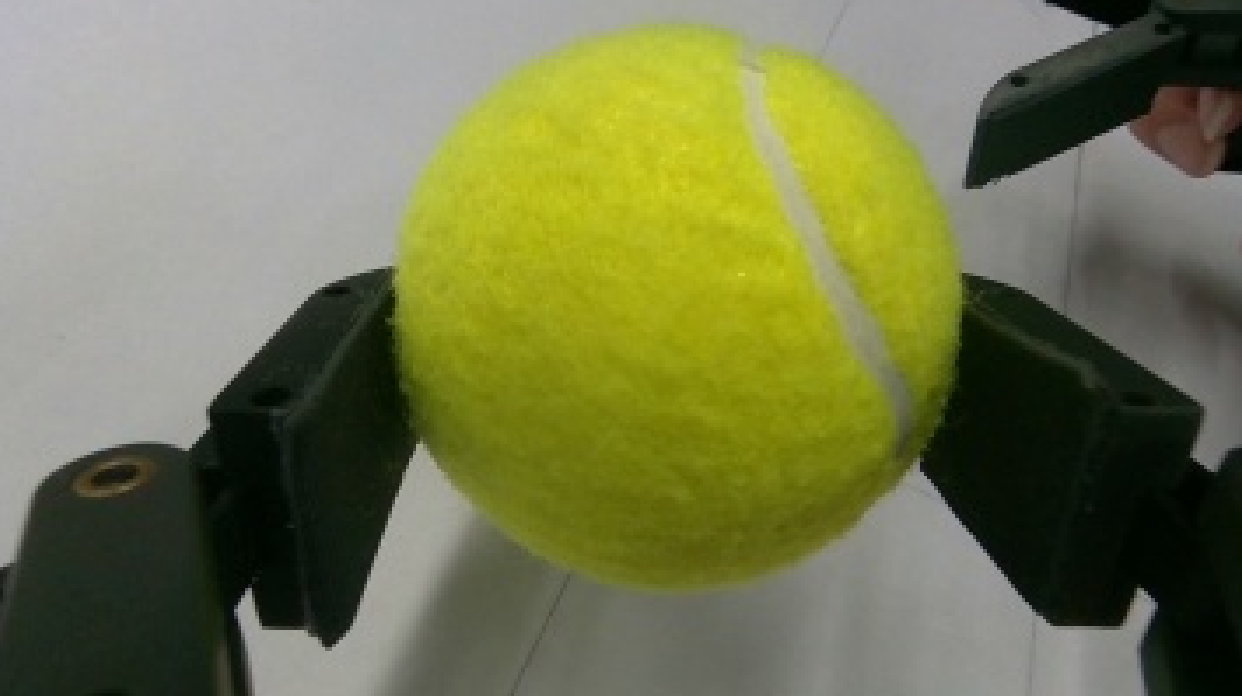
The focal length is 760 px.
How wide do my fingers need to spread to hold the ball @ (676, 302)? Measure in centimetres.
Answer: 6.0 centimetres, roughly.
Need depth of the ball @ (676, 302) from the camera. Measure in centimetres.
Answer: About 6.8 centimetres.
